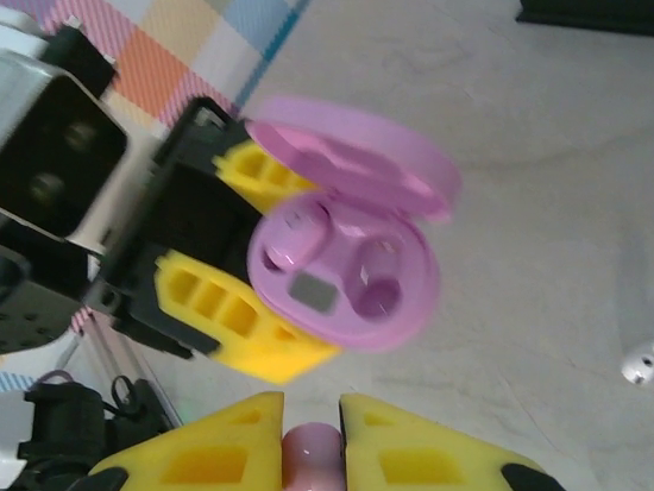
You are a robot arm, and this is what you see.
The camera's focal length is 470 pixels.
[request] camera to the white earbud at (642, 363) distance pls
[a] 9.6 centimetres
[b] 25.9 centimetres
[c] 5.8 centimetres
[d] 15.7 centimetres
[reply] [b]
[request] What is the true 3D distance from the white earbud at (642, 363) to the surface at (507, 184)?
[a] 15.9 centimetres
[b] 33.2 centimetres
[c] 3.6 centimetres
[d] 7.6 centimetres
[reply] [a]
[request] Let me know the depth of the surface at (404, 435).
[a] 27.7 centimetres
[b] 14.2 centimetres
[c] 7.3 centimetres
[d] 54.1 centimetres
[reply] [c]
